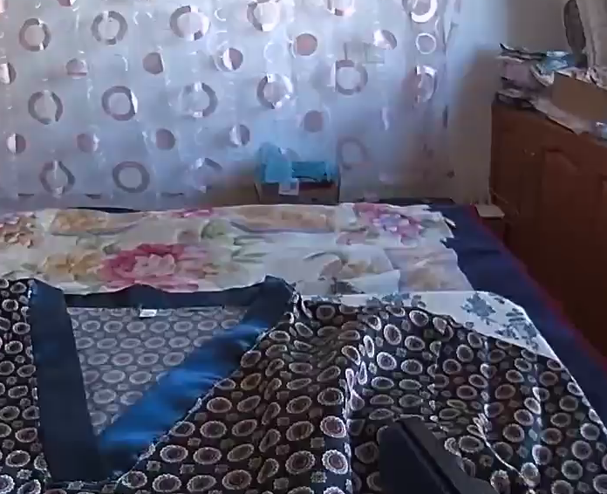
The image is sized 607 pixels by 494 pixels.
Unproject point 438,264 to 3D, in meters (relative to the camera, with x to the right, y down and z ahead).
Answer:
(0.300, 0.037, 1.167)

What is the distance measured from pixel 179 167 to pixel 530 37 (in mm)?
1614

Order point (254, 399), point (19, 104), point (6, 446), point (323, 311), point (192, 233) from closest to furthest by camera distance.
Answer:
point (6, 446)
point (254, 399)
point (323, 311)
point (192, 233)
point (19, 104)

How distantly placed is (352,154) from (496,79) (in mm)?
719

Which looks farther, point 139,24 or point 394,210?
point 139,24

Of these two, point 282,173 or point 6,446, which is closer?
point 6,446

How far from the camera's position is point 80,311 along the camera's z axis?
433 mm

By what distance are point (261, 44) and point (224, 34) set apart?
0.145 m

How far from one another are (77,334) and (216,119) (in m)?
1.748

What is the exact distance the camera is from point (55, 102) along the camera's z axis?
6.348ft

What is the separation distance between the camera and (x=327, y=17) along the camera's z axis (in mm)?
1950

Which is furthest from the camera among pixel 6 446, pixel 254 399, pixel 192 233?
pixel 192 233

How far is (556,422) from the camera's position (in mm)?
310

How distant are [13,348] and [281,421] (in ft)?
0.716

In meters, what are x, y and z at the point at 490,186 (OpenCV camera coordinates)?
(0.830, -0.261, 2.253)

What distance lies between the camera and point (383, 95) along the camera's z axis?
2.067 metres

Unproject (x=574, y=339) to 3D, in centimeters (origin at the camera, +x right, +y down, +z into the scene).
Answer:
(49.3, 15.2, 86.4)

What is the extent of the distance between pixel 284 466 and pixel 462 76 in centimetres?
210.8

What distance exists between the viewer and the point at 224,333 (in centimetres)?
40.2

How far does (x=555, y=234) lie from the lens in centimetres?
175.3

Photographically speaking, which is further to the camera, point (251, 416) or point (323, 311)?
point (323, 311)

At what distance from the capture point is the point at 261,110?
2.056 metres

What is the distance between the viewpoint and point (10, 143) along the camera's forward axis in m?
1.966
